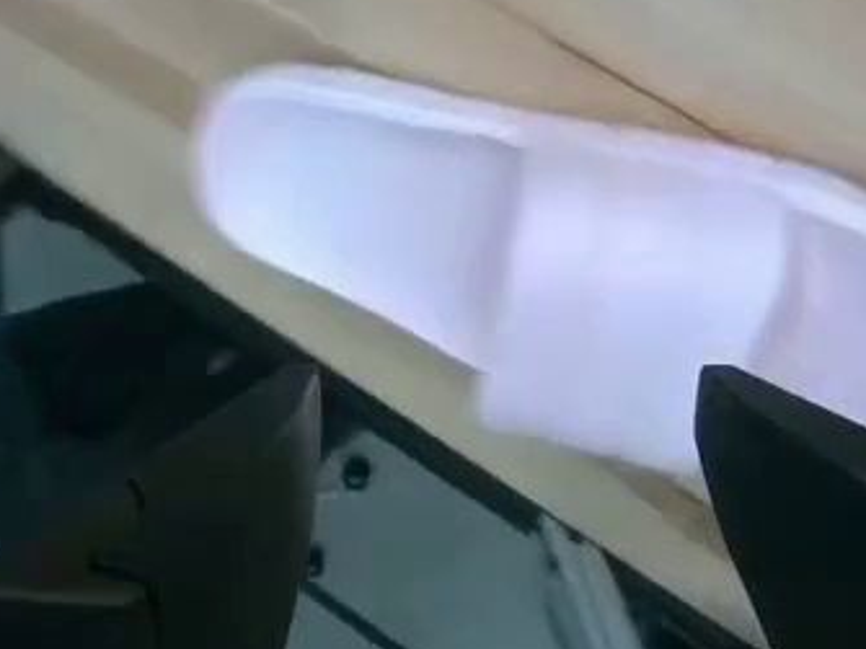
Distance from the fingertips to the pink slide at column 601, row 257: 0.164 metres.
